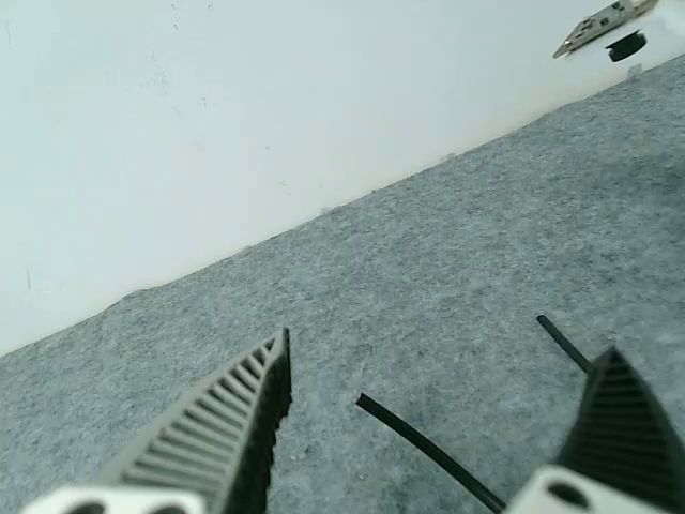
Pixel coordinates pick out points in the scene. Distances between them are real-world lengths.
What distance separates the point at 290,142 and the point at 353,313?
0.169 meters

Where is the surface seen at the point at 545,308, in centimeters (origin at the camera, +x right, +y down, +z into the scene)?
(11.1, 2.8, 26.2)

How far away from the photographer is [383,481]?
21.7 cm

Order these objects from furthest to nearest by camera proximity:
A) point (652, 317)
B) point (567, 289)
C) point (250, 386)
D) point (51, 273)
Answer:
point (51, 273)
point (567, 289)
point (652, 317)
point (250, 386)

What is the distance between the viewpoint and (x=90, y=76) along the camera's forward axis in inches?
13.44

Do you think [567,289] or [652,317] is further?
[567,289]

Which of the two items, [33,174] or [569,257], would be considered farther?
[33,174]

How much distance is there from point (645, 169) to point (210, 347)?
1.053 ft

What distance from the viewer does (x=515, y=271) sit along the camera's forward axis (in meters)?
0.291

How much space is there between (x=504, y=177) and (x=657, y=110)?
0.130 metres

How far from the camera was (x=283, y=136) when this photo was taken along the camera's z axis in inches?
15.75

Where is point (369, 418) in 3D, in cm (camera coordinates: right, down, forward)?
(1.6, 8.2, 24.6)

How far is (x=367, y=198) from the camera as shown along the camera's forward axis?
41.5 centimetres

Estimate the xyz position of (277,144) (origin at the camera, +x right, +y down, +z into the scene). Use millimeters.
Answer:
(-51, -93, 403)

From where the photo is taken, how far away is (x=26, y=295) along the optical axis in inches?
16.46

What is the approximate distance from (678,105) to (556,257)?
195mm

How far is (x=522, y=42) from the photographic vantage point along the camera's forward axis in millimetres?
408

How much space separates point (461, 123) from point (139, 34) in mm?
270

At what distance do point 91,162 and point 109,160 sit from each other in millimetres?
13

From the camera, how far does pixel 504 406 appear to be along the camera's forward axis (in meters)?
0.225

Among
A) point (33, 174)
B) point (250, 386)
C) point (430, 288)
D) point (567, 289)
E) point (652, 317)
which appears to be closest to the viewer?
point (250, 386)

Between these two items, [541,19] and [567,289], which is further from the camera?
[541,19]

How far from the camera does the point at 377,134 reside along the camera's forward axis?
0.421 m
